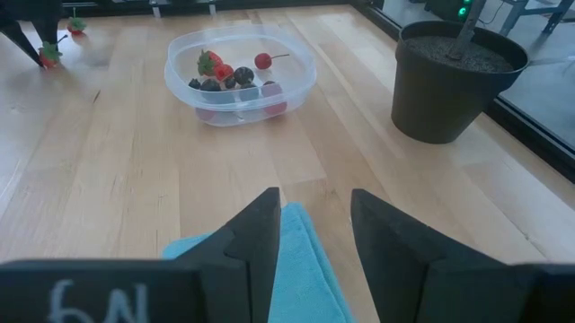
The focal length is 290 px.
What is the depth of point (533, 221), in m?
0.253
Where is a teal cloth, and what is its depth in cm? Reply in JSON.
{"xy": [308, 301], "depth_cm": 17.9}
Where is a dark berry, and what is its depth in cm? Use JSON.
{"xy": [243, 74], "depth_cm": 37.1}
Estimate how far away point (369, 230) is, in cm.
8.9
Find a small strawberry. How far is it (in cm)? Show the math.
Pixel: (210, 61)
Edge pixels: (205, 74), (213, 52)
Span in pixels = √((213 - 205)² + (74 - 52)²) = 23 px
True span ≈ 3.1 cm
Depth = focal length · true span / span in pixels = 290 · 3.1 / 23 = 39.1 cm
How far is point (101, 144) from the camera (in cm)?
30.2
